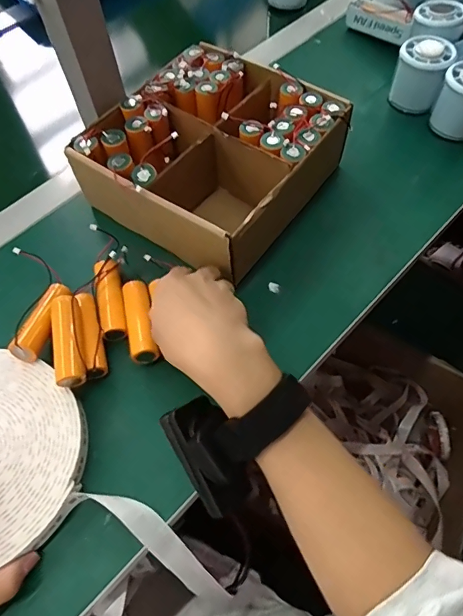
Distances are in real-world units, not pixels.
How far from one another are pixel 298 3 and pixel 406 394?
0.682m

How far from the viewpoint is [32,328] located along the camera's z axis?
1.142ft

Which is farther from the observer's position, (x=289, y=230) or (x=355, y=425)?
(x=355, y=425)

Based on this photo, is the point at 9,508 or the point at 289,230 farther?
the point at 289,230

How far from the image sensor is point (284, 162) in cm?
36.7

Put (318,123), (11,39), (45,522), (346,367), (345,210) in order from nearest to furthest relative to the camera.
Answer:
(45,522)
(318,123)
(345,210)
(346,367)
(11,39)

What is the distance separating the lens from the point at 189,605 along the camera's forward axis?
44.2 centimetres

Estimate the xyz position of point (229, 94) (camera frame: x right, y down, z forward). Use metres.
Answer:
(-0.002, -0.210, 0.433)

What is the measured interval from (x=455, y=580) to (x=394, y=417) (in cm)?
63.1

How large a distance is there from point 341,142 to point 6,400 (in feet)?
1.224

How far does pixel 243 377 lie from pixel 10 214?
0.336 metres

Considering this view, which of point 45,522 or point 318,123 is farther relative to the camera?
point 318,123

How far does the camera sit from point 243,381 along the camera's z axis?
10.10 inches

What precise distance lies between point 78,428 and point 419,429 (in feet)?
2.401

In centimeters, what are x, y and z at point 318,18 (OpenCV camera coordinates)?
(11.9, -39.6, 60.2)

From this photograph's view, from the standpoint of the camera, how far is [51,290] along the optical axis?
0.375 meters

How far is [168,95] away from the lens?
0.425 metres

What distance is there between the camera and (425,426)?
85.1 centimetres

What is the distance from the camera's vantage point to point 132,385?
0.352 meters

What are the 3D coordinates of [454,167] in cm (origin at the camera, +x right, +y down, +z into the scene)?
(23.6, -14.9, 46.6)

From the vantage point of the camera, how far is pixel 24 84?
230.2 cm

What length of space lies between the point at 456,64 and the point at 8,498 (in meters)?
0.554

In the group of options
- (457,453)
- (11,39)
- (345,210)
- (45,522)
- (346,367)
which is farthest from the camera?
(11,39)
